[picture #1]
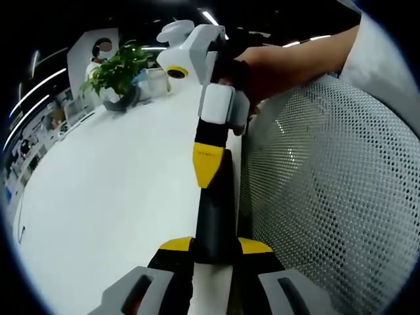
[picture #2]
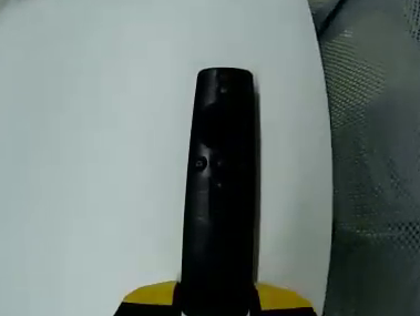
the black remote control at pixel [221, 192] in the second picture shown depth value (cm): 11
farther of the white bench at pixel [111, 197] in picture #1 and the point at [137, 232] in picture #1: white bench at pixel [111, 197] in picture #1
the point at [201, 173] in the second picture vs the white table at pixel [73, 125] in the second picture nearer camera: point at [201, 173] in the second picture
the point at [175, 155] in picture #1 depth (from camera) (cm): 22
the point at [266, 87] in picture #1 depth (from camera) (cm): 12
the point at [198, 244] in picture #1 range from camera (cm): 10
